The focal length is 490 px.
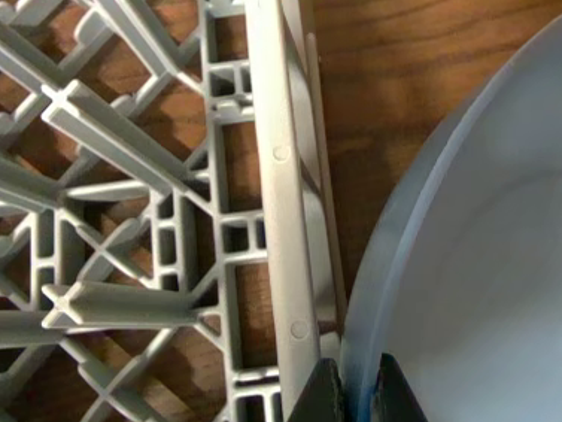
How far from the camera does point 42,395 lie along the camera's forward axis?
0.683 feet

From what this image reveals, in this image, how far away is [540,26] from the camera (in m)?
0.205

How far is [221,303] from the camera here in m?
0.191

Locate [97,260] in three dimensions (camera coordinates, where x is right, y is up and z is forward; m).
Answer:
(-0.073, -0.020, 0.207)

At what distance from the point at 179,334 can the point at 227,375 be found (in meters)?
0.030

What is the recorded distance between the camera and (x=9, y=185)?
7.81 inches

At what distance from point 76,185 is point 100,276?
0.131ft

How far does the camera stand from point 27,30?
0.796ft

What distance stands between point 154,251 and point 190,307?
1.06 inches

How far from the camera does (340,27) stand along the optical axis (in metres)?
0.223

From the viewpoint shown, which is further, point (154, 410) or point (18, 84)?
point (18, 84)

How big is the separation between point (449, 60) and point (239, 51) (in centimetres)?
9.5

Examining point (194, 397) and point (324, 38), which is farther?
point (324, 38)

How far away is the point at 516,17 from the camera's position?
0.209 m

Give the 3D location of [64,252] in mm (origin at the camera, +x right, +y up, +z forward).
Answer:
(-85, -17, 207)

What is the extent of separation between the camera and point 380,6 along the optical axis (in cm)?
22.2
